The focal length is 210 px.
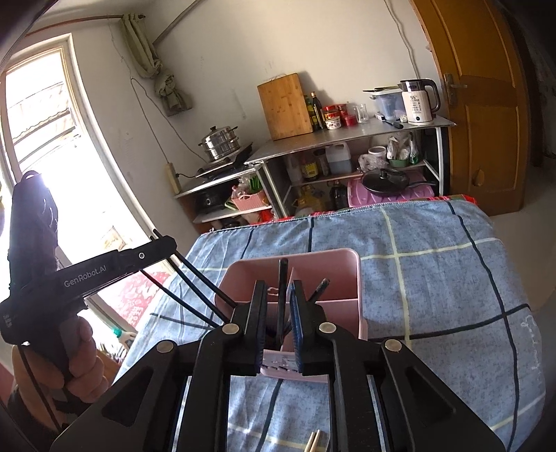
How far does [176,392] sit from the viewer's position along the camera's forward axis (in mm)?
54

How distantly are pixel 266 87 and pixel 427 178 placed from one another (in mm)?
1249

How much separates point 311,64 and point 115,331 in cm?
214.1

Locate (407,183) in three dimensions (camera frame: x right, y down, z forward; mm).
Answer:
(738, -281, 1024)

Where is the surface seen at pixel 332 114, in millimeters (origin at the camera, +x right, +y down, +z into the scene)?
(365, -776, 1206)

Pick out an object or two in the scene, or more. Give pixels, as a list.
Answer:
- black chopstick [282,278]

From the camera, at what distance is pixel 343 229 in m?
0.434

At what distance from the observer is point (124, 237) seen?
3.325 m

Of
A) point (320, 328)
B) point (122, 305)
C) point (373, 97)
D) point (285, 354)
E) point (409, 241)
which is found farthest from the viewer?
point (122, 305)

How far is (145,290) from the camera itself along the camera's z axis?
181.5 cm

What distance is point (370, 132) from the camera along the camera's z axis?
0.934 metres

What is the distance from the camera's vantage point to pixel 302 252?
43.5 centimetres

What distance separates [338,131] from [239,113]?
0.784 m

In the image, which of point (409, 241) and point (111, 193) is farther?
point (111, 193)

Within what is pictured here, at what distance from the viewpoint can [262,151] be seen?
128.0cm

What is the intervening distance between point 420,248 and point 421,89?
3.010 ft

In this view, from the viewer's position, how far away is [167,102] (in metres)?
1.338

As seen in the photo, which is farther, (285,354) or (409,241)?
(409,241)
